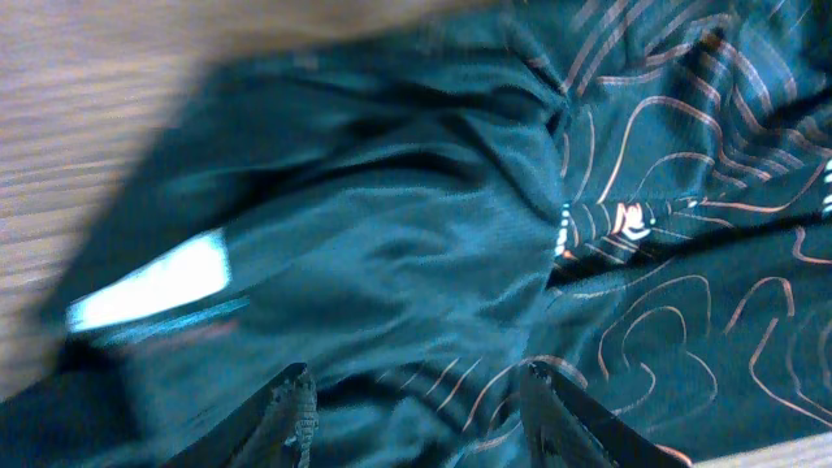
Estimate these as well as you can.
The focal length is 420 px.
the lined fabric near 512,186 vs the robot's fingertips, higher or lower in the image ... higher
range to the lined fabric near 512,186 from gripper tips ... 0.10 m
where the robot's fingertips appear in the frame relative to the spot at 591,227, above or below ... below
